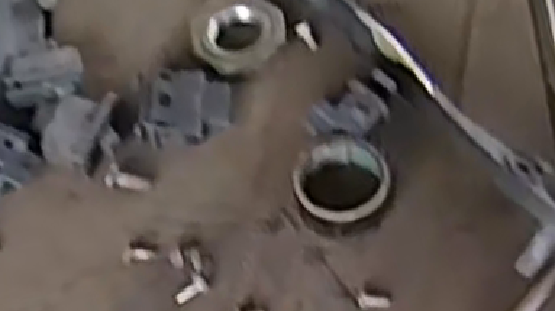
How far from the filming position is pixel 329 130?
0.447m

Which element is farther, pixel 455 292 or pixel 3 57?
pixel 3 57

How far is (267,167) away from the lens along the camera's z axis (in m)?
0.459

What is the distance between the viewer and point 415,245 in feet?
1.423

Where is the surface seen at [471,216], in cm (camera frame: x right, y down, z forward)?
(7.9, 2.5, 43.8)

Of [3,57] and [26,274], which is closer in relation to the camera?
[26,274]

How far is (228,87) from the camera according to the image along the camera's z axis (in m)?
0.474

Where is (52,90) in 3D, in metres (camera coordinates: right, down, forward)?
(-0.104, -0.030, 0.478)

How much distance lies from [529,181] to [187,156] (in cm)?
14.7

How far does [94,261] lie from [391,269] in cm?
12.4

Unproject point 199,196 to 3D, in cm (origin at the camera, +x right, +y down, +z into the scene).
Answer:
(-3.4, 1.8, 45.6)

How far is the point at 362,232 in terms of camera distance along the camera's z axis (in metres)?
0.436

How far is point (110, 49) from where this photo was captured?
50.9 centimetres

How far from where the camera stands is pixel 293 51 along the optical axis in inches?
19.32

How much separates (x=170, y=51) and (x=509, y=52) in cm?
15.7

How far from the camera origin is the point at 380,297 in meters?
0.422

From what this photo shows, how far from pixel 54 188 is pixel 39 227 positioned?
0.019 metres

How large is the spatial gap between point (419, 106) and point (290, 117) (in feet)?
0.193

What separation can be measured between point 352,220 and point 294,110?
0.234 feet

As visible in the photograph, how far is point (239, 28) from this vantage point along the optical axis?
1.630 ft
